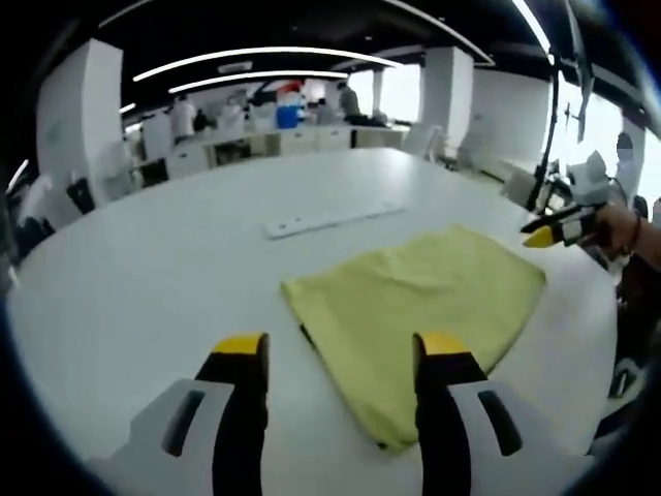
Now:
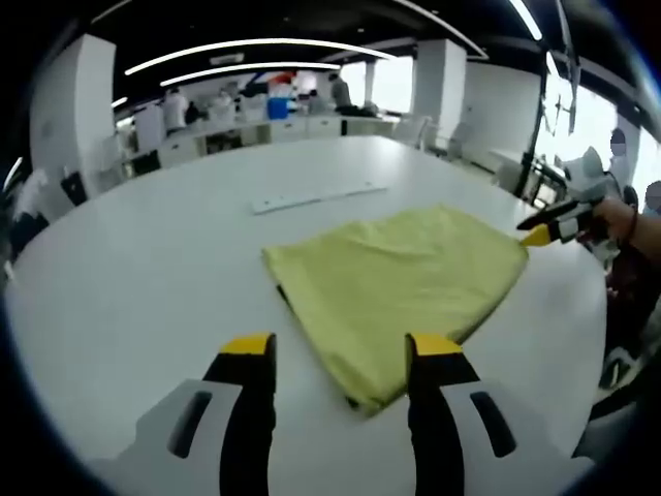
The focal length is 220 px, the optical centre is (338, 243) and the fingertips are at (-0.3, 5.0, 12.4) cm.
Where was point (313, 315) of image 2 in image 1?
[339, 357]
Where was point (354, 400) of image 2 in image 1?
[381, 442]
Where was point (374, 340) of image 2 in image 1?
[400, 382]
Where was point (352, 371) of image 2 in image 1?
[381, 416]
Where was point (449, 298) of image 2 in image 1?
[471, 332]
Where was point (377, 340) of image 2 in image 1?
[403, 382]
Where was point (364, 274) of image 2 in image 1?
[385, 308]
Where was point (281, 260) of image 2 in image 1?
[302, 296]
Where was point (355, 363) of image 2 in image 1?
[383, 407]
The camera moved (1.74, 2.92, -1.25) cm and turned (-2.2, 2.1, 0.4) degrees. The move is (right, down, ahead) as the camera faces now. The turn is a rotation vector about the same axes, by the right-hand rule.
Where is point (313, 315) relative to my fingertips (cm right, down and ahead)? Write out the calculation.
In image 1: (339, 357)
Lens distortion: too large to triangulate
Estimated depth ≈ 19.7 cm
Right of the camera ≈ -2.4 cm
Down from the camera ≈ 6.8 cm
Offset = (right, down, depth) - fingertips = (-2.4, 6.8, 19.7) - (-0.3, 5.0, 12.4) = (-2.1, 1.8, 7.3) cm
Between the fingers? no
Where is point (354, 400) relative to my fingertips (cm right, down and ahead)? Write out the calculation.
In image 1: (381, 442)
Lens distortion: too large to triangulate
Estimated depth ≈ 13.6 cm
Right of the camera ≈ 1.2 cm
Down from the camera ≈ 12.0 cm
Offset = (right, down, depth) - fingertips = (1.2, 12.0, 13.6) - (-0.3, 5.0, 12.4) = (1.5, 7.0, 1.2) cm
Between the fingers? no
